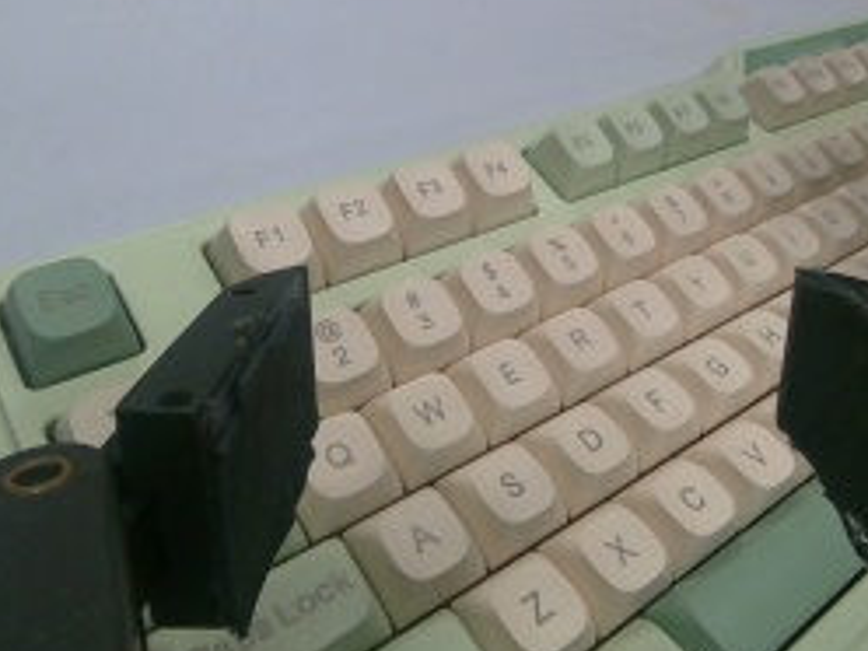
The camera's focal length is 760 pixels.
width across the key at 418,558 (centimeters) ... 1.7
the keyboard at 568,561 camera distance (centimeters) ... 12.7
